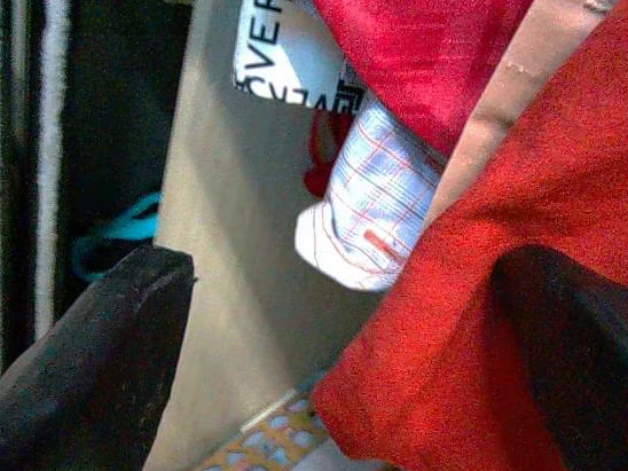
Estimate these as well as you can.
Input: Distance from the white cloth at (284, 60) to pixel (421, 166)?
Output: approximately 5.9 cm
Input: Under 10 cm from the camera, the white cloth at (284, 60)? Reply YES or NO.
Output: NO
Input: Where along the depth axis is the red garment at (542, 226), counting from the camera?
Output: approximately 9.6 cm
Input: Tell which is farther away: pixel (52, 279) or pixel (243, 430).
Output: pixel (243, 430)
Input: What is the true 3D distance from the red garment at (542, 226) to pixel (260, 358)?
Output: approximately 53.2 cm
